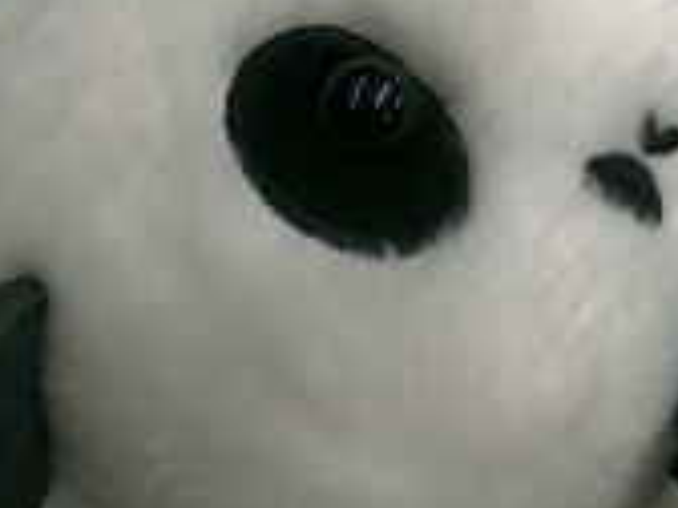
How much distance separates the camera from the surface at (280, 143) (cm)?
About 10 cm
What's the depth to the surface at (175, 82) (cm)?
About 11 cm
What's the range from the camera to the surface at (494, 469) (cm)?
About 10 cm
